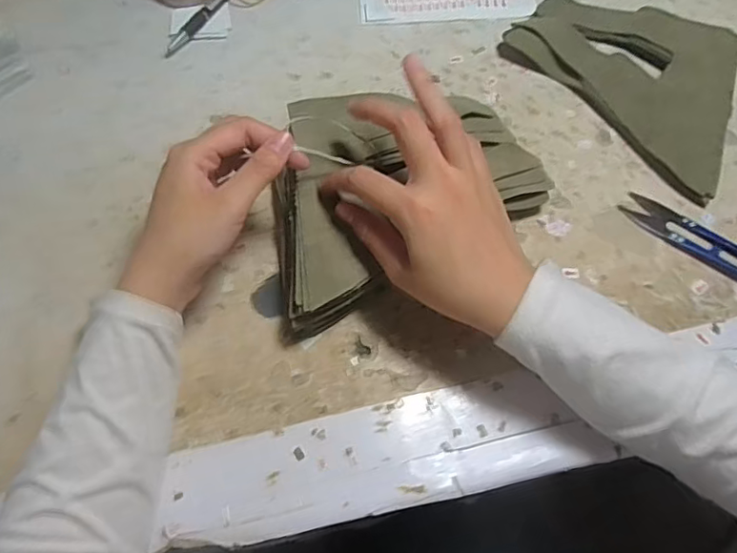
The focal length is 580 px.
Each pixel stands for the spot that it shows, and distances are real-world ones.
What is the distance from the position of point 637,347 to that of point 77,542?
0.296m

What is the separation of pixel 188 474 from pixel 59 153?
10.20 inches

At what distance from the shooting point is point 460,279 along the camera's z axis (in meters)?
0.309

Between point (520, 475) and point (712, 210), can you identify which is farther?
point (712, 210)

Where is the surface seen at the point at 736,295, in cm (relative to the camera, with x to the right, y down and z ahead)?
(23.8, 1.2, 39.5)

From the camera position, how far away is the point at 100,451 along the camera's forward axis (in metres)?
0.286

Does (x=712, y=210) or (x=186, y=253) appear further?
(x=712, y=210)

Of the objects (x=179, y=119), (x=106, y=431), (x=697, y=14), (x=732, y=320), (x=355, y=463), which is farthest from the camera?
(x=697, y=14)

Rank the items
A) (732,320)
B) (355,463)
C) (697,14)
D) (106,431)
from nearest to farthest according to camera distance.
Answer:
(106,431)
(355,463)
(732,320)
(697,14)

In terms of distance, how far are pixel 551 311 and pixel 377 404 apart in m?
0.118

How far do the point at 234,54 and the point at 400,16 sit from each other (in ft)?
0.475

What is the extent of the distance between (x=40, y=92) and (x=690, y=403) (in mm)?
494

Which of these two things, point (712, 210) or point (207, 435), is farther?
point (712, 210)

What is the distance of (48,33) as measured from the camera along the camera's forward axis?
1.534ft

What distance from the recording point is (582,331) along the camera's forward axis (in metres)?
0.309

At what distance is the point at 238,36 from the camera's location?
47.8 cm

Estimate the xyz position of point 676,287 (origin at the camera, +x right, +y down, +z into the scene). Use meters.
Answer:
(0.201, 0.007, 0.397)

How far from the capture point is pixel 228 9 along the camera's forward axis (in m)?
0.482

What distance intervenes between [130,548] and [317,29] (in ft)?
1.321

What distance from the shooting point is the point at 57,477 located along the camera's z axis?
277 millimetres

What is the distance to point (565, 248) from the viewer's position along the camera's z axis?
0.409m

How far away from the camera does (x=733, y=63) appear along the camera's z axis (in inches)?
18.04

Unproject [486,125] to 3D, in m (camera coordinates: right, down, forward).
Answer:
(0.083, -0.108, 0.421)
